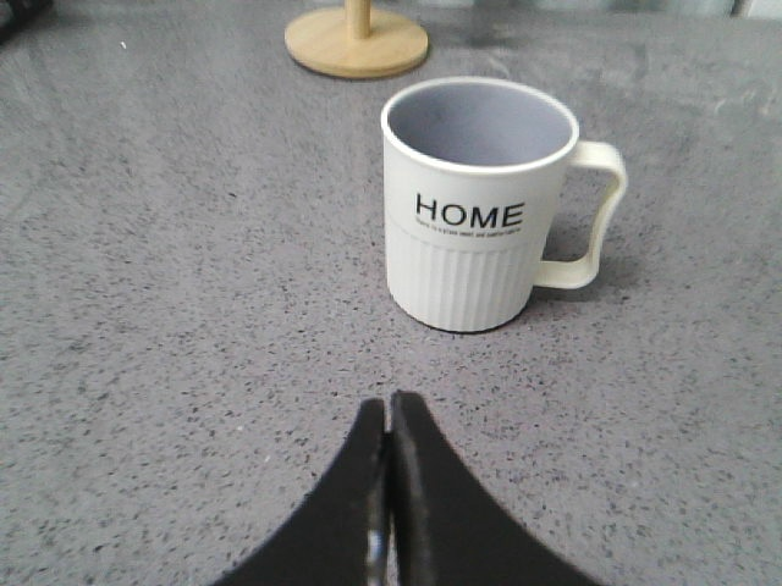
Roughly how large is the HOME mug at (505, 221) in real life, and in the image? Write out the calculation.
Actual size ≈ 11.1 cm
Endpoints: (501, 79), (509, 320)
Size in the image = √((509 − 501)² + (320 − 79)²) = 241 px
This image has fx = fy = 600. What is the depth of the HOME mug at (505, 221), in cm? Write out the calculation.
Distance = focal length × actual size ÷ size in the image = 600 × 11.1 ÷ 241 = 27.6 cm
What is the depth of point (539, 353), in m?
0.277
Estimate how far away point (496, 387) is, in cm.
26.2
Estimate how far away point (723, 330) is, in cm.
29.0
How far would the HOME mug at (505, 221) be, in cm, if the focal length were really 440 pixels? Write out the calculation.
Distance = focal length × actual size ÷ size in the image = 440 × 11.1 ÷ 241 = 20.3 cm
